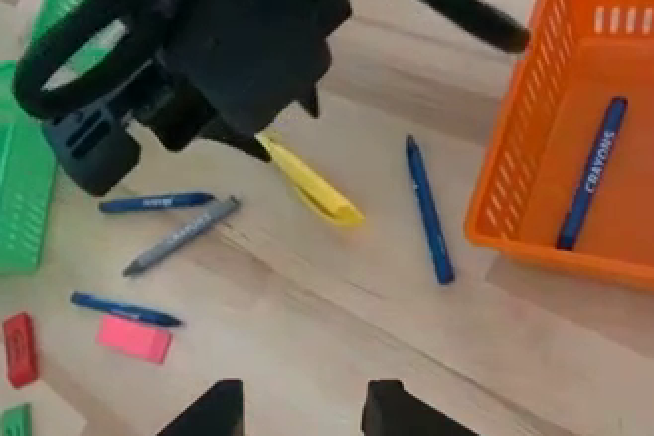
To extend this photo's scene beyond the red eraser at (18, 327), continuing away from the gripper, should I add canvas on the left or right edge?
Left.
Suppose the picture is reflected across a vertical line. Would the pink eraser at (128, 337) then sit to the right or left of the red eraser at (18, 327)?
Left.
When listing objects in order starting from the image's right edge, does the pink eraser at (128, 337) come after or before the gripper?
After.
